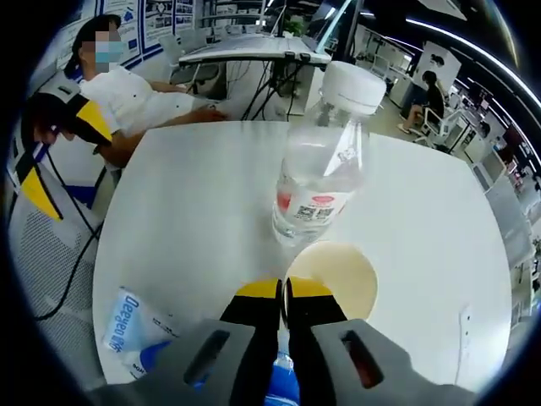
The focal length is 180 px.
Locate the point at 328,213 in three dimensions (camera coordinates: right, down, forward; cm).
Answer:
(3.5, 1.1, 12.2)

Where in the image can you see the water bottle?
(319,168)

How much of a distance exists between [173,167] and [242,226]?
0.484 ft

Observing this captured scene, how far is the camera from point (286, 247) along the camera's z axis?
0.634ft

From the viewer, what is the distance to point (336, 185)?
10.0cm

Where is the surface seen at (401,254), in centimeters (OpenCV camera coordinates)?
(17.3, 8.0, 20.1)

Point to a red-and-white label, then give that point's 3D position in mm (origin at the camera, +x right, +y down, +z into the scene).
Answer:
[311,205], at (21, 5, 114)

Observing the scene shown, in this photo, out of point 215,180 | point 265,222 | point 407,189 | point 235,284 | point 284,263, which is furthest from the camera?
point 407,189

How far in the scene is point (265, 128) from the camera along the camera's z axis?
1.033ft

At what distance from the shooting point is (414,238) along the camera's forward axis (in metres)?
0.217

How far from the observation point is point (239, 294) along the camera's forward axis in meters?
0.081

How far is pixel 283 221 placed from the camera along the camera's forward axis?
0.146 m

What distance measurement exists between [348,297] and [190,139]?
1.053 feet

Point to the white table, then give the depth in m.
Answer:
(193, 221), 0.195 m

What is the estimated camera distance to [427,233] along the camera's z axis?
0.743 feet

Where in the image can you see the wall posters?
(161, 13)

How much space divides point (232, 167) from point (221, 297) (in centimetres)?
17.3

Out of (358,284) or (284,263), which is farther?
(284,263)

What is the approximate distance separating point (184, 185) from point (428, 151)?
2.080 ft

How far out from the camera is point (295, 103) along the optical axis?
5.762ft

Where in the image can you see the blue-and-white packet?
[135,334]
